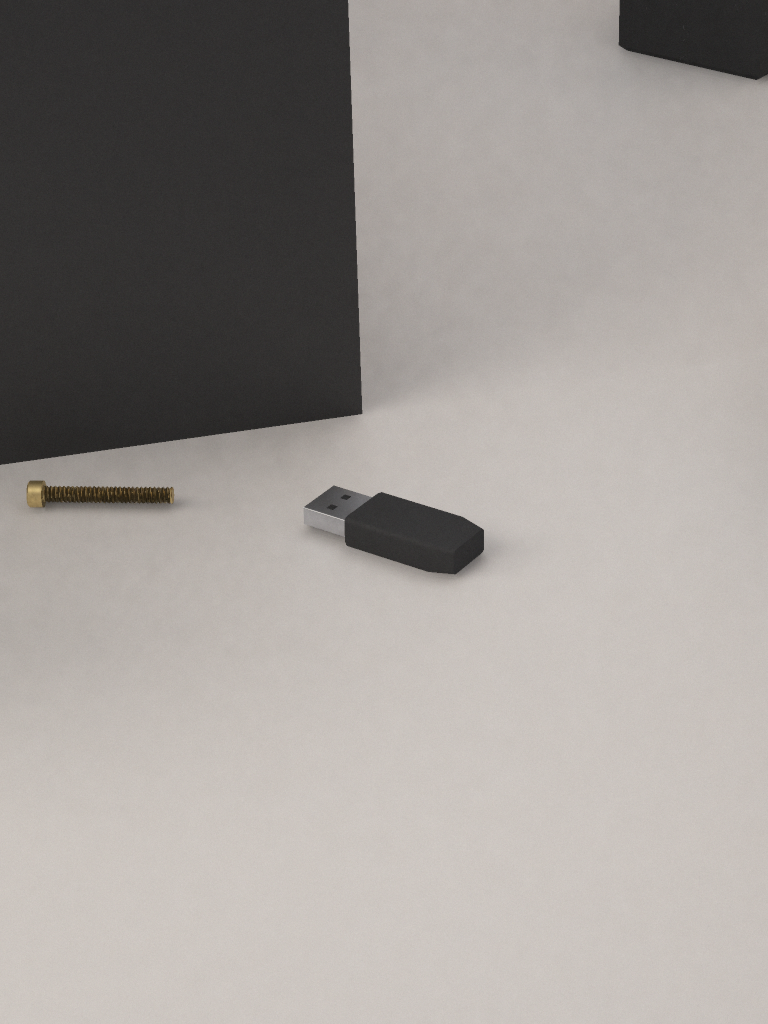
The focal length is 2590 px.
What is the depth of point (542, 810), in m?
0.484
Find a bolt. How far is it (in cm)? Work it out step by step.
Pixel: (94, 494)
Edges: (26, 494), (173, 494)
Size in the image = 173 - 26 = 147 px
Physical size ≈ 3.3 cm
Distance = focal length × physical size / size in the image = 2590 × 3.3 / 147 = 58.1 cm
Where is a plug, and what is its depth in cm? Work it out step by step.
Pixel: (397, 529)
Edges: (310, 502), (479, 554)
Size in the image = √((479 - 310)² + (554 - 502)²) = 177 px
Physical size ≈ 4.1 cm
Distance = focal length × physical size / size in the image = 2590 × 4.1 / 177 = 60.0 cm
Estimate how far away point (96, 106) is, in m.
0.573
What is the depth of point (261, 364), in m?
0.613
